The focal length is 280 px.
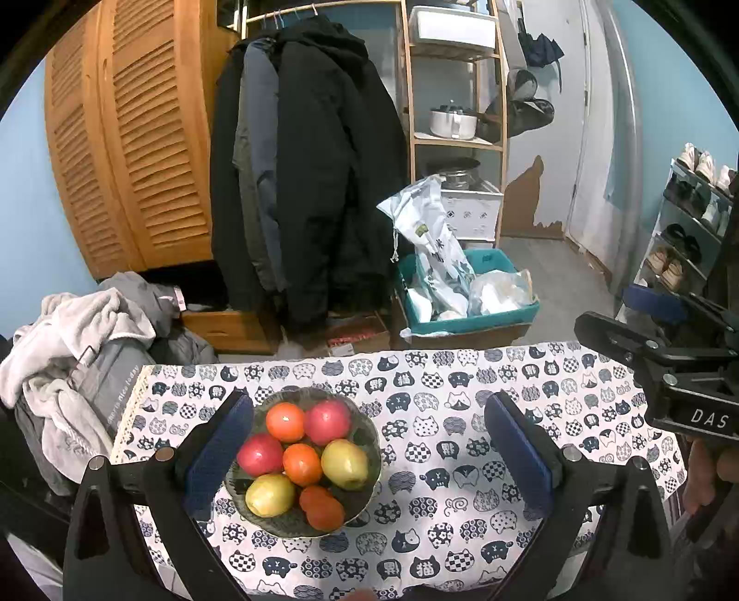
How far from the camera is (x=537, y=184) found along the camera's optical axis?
1453 millimetres

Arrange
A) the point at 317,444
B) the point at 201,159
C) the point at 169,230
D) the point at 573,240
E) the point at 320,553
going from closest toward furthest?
the point at 320,553
the point at 317,444
the point at 201,159
the point at 169,230
the point at 573,240

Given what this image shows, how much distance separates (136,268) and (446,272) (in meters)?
1.005

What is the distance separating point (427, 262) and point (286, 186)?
0.366m

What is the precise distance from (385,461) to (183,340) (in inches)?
32.94

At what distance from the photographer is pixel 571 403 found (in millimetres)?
429

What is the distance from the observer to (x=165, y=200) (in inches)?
23.73

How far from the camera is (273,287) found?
0.701 metres

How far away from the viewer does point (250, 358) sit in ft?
3.302

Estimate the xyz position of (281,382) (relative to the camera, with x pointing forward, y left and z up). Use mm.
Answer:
(495, 160, -130)

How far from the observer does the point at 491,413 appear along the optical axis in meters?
0.103

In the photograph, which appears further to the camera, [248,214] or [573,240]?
[573,240]

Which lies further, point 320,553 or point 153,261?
point 153,261

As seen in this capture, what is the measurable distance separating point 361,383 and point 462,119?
2.507 ft

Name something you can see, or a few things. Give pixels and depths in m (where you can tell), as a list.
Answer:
- shoe rack [693, 222]
- glass bowl [370, 435]
- wooden wardrobe [130, 153]
- cat-print tablecloth [462, 532]: 0.284 m

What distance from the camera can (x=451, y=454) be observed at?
0.380m

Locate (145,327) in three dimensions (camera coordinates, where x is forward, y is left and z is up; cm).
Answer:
(58.0, 58.8, -4.0)

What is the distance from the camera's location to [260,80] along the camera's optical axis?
0.434 metres
